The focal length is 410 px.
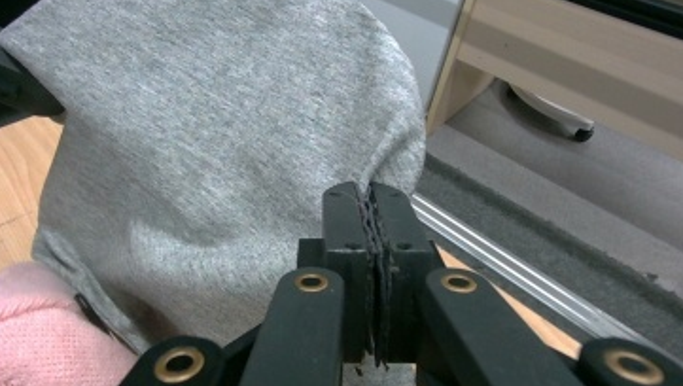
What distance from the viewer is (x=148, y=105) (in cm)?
15.6

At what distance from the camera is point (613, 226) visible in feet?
4.30

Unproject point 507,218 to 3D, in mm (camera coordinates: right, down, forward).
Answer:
(510, 79, 1280)

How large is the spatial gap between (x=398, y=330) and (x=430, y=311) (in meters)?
0.01

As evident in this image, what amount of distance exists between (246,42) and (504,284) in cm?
110.8

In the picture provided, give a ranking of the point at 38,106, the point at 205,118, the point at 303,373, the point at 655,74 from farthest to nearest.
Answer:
the point at 655,74, the point at 38,106, the point at 205,118, the point at 303,373

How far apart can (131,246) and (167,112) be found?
0.06 metres

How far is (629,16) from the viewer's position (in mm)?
709

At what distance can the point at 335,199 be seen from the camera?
4.17 inches

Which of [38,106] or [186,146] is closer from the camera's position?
[186,146]

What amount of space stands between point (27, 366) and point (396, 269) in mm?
122

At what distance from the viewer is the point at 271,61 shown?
147 millimetres

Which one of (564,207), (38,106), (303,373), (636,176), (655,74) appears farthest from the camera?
(636,176)

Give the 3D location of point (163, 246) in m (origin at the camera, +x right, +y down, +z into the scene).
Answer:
(-0.071, 0.022, 0.162)

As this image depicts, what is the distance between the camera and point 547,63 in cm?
115.6

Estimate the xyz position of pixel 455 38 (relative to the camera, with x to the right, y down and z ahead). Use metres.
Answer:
(0.349, -0.476, 1.277)

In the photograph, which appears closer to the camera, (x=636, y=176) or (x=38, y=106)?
(x=38, y=106)

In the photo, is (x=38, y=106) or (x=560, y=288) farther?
(x=560, y=288)

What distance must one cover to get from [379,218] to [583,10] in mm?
1202

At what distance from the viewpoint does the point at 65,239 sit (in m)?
0.19

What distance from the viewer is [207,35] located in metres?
0.15

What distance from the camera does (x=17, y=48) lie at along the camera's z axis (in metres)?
0.16

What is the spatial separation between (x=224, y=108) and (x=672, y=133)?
49.17 inches
